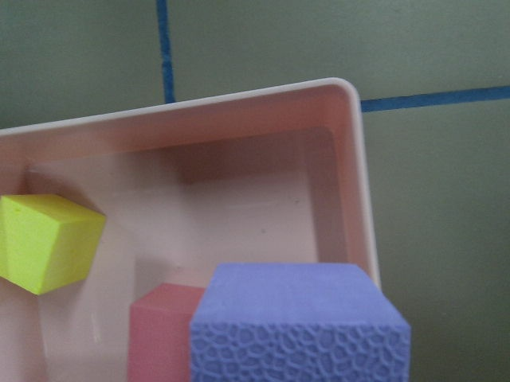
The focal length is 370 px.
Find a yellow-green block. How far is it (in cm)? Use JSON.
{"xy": [50, 234], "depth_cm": 28.7}
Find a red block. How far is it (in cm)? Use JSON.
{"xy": [160, 316], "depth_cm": 27.5}
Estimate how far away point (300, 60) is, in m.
0.317
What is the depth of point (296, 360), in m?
0.104
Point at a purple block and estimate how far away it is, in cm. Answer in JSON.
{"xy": [279, 322], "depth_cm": 10.4}
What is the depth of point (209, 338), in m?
0.105
